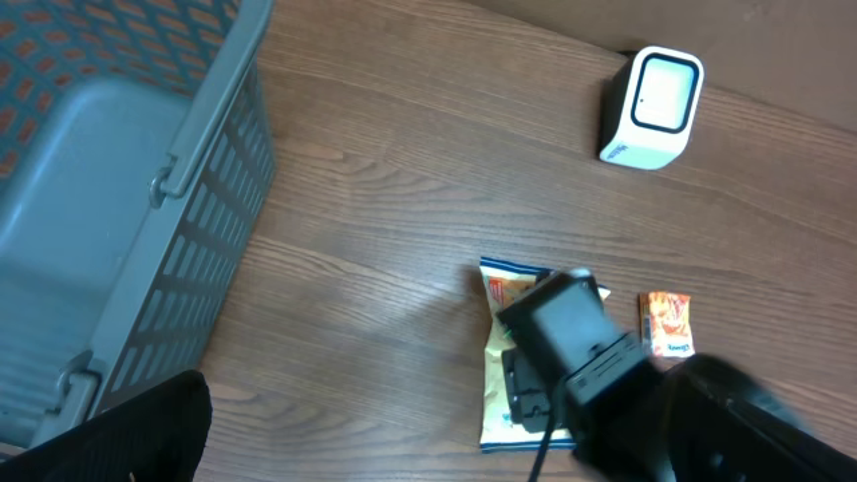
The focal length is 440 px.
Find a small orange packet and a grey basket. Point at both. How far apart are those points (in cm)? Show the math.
Small orange packet: at (664, 307), depth ≈ 51.1 cm
Grey basket: at (138, 149), depth ≈ 47.3 cm
Gap in the image plane ≈ 62.3 cm
Depth gap = 51.1 − 47.3 = 3.8 cm
Straight-line distance = √(gap in the image plane² + depth gap²) = √(62.3² + 3.8²) = 62.4 cm
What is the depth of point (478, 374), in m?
0.496
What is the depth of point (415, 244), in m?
0.512
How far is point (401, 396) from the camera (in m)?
0.481
